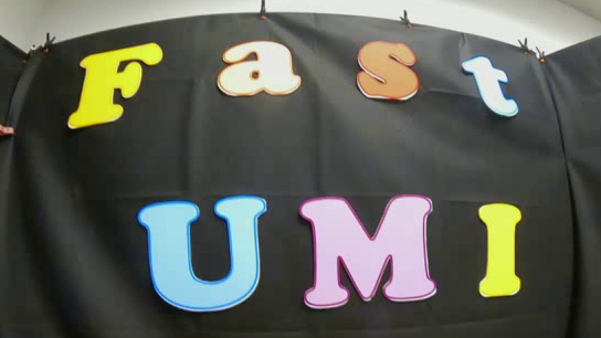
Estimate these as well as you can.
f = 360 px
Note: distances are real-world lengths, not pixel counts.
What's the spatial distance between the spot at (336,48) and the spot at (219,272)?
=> Approximately 83.9 cm.
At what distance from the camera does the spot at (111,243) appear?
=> Approximately 84.3 cm.
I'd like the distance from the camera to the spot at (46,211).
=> Approximately 84.8 cm.
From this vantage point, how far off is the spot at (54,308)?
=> Approximately 74.3 cm.
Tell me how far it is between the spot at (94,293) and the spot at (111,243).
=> Approximately 16.0 cm.
